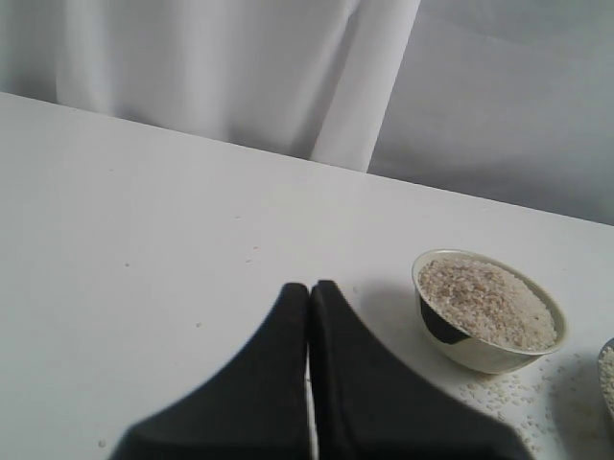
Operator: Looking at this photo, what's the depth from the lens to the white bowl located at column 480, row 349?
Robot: 0.341 m
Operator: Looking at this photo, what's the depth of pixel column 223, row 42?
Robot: 0.636 m
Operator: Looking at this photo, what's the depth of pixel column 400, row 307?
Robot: 0.434 m
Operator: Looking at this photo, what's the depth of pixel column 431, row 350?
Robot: 0.391 m
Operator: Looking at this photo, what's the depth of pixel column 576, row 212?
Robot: 0.761 m
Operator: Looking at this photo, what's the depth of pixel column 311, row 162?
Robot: 0.690 m
